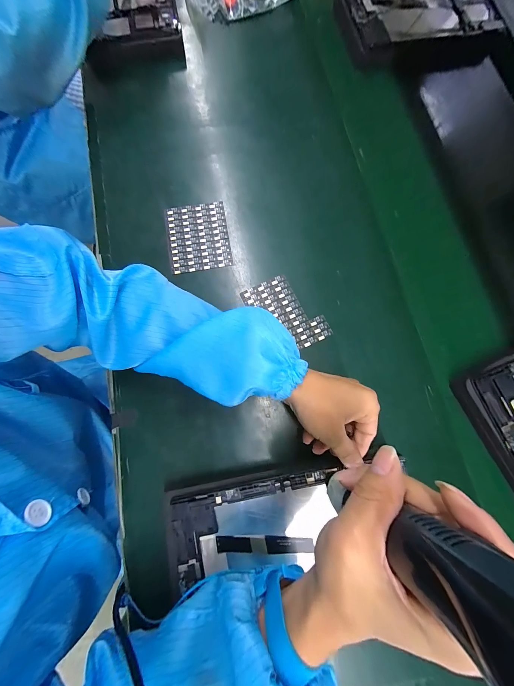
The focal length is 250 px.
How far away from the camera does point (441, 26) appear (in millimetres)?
432

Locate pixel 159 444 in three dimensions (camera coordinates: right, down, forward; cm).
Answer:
(-11.8, 11.9, 29.6)

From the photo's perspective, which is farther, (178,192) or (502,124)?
(502,124)

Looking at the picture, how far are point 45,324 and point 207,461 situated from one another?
21.9 centimetres

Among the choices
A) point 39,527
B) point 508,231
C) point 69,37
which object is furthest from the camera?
point 508,231

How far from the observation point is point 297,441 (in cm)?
29.6

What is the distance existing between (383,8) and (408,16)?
0.046 meters

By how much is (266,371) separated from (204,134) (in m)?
0.380

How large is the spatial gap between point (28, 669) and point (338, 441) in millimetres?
298

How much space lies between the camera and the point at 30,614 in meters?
0.216

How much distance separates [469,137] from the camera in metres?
0.800

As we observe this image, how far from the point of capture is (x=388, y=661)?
0.272 m

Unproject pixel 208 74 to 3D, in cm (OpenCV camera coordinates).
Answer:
(-8.1, -43.5, 38.2)

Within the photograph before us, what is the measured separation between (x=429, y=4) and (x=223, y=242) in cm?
58.1

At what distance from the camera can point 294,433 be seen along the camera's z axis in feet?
0.981

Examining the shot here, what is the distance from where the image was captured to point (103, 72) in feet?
1.241

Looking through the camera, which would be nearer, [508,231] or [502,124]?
[502,124]

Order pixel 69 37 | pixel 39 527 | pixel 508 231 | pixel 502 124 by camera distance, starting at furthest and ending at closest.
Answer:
pixel 508 231 → pixel 502 124 → pixel 69 37 → pixel 39 527

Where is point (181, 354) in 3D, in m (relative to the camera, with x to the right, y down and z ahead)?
(-0.072, 0.010, 0.231)

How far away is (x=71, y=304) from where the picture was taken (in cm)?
19.6

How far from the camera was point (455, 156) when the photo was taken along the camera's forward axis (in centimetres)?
84.9

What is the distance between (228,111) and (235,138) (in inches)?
2.13

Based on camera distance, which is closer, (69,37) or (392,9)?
(69,37)
